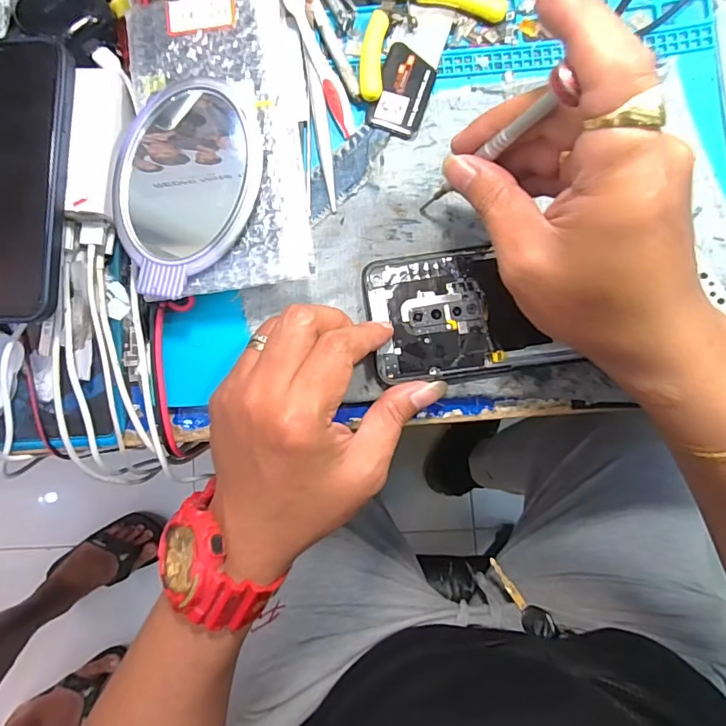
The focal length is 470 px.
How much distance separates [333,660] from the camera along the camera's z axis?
0.46 m

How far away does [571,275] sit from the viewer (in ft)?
0.63

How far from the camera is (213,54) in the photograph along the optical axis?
24.8cm

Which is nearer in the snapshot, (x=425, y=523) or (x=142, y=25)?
(x=142, y=25)

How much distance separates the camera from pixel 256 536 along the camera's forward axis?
0.25m

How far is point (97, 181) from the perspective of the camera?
0.25 metres

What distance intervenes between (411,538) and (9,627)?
0.77 meters

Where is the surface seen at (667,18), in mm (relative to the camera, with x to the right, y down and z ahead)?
(182, -208, 278)

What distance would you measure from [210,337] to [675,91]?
0.32 metres

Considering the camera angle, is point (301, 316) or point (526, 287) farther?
point (301, 316)

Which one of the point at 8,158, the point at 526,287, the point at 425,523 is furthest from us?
the point at 425,523

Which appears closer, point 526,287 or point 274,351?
point 526,287

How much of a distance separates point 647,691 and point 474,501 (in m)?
0.70

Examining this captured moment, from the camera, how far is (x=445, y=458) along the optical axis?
100.6 centimetres

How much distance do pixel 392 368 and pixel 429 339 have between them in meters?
0.03

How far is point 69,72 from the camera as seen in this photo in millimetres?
239

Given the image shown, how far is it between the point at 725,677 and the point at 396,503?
0.65m

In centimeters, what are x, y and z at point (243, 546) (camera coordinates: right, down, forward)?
(-6.2, 9.2, 25.0)

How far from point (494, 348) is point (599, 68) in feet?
0.48

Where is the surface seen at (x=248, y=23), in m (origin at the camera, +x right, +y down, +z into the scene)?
(-0.066, -0.196, 0.248)

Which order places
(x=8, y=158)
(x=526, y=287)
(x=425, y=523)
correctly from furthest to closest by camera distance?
(x=425, y=523), (x=8, y=158), (x=526, y=287)

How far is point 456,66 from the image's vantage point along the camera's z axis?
0.28 metres

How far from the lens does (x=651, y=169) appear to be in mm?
161
